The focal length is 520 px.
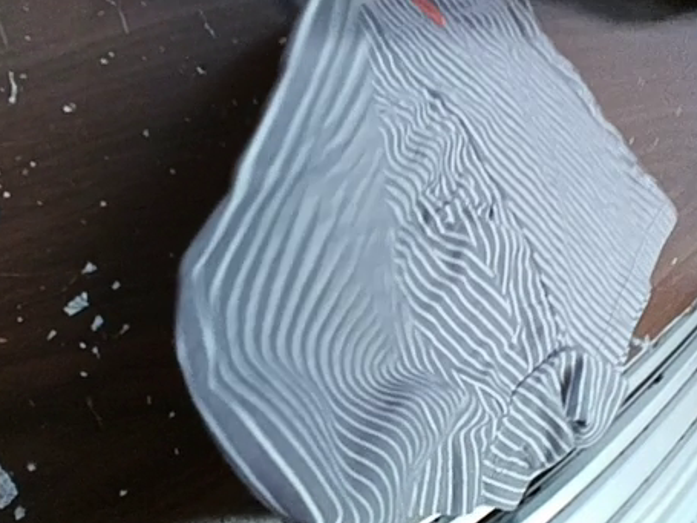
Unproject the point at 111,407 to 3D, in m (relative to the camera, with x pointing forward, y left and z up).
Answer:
(0.161, 0.082, -0.050)

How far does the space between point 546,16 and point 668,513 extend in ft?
1.150

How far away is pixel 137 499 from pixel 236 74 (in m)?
0.178

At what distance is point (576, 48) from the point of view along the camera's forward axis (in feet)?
1.112

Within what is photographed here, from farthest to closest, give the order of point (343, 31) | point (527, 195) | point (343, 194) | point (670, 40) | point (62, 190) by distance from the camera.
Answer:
point (670, 40)
point (527, 195)
point (343, 31)
point (343, 194)
point (62, 190)

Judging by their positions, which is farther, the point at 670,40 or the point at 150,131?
the point at 670,40

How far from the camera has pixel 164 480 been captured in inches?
6.37

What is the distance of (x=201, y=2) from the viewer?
21.8 centimetres

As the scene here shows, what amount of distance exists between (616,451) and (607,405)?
0.030m

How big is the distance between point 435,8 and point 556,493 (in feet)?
0.906

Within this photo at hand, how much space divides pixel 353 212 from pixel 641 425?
0.729ft

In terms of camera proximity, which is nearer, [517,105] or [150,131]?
[150,131]

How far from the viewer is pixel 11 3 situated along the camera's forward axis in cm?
17.9

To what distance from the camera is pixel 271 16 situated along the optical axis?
9.14 inches

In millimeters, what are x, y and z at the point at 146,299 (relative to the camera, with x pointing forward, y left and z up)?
(176, 73, -13)

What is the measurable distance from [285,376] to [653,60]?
1.436 feet

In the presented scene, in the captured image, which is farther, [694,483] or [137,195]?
[694,483]

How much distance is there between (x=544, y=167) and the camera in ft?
0.921

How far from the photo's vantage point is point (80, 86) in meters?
0.184

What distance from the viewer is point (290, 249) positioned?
199mm

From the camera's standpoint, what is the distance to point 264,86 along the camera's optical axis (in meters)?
0.219

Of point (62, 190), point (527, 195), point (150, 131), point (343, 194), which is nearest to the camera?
point (62, 190)

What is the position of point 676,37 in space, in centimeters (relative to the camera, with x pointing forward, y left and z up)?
(45.0, -35.8, 24.4)
